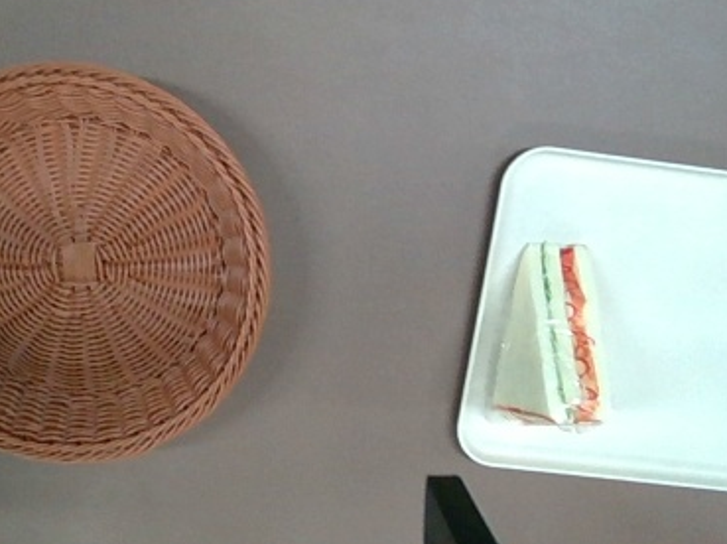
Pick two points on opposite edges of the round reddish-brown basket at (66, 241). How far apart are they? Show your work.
Actual size ≈ 29.1 cm
Edges: (65, 64), (65, 460)
Apparent size = 460 - 64 = 396 px
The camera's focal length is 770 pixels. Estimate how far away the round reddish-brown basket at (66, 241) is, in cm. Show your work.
Distance from the camera = focal length × actual size / apparent size = 770 × 29.1 / 396 = 56.6 cm
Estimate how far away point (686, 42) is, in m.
0.577
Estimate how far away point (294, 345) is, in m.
0.618
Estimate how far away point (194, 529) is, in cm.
64.8
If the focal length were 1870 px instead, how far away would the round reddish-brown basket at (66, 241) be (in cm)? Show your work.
Distance from the camera = focal length × actual size / apparent size = 1870 × 29.1 / 396 = 137.4 cm
